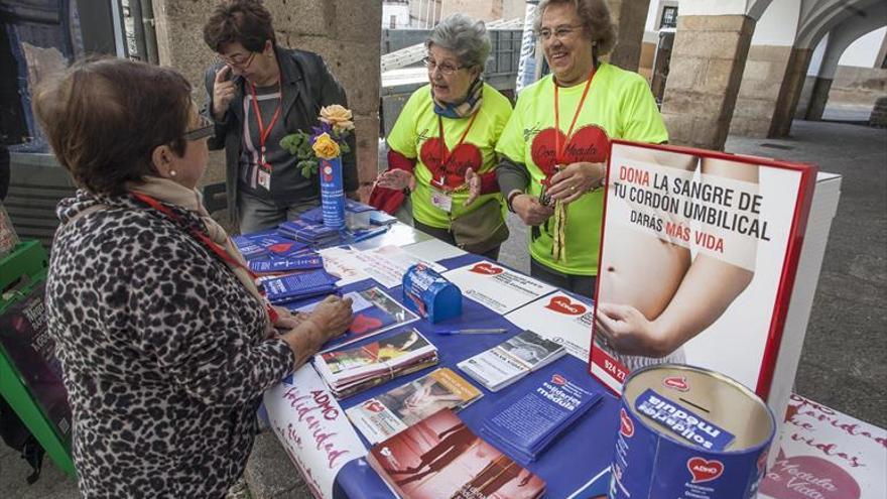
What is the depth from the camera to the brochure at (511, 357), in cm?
123.9
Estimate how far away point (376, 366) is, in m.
1.203
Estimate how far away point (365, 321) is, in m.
1.464
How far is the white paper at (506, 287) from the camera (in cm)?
169.5
